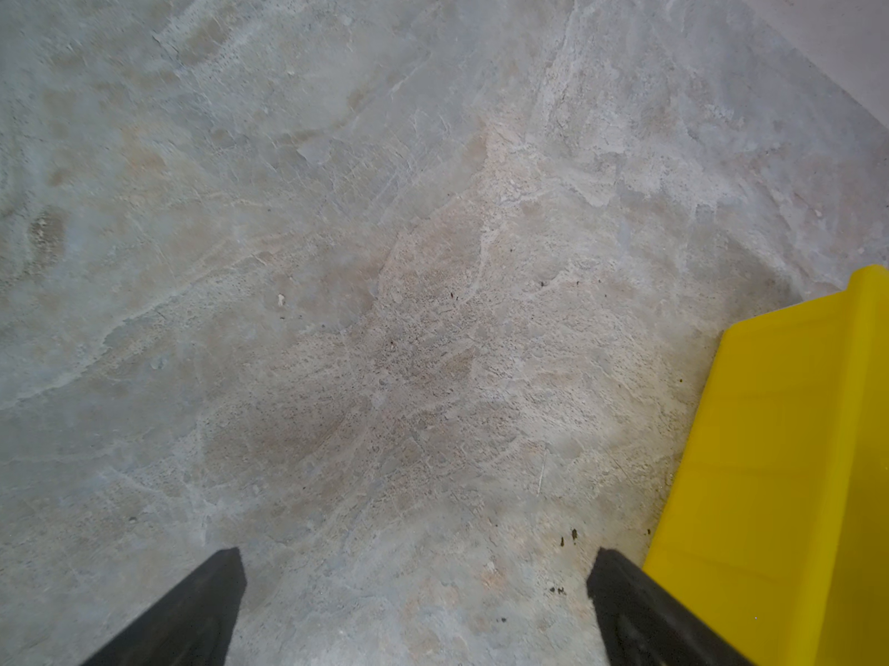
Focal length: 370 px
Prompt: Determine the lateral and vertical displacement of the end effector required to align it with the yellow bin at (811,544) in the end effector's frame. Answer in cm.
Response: The alignment correction needed for the yellow bin at (811,544) in the tool frame is 14.6 centimetres to the right and 3.7 centimetres down.

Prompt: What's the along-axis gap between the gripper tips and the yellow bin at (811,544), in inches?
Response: 1.2 inches forward.

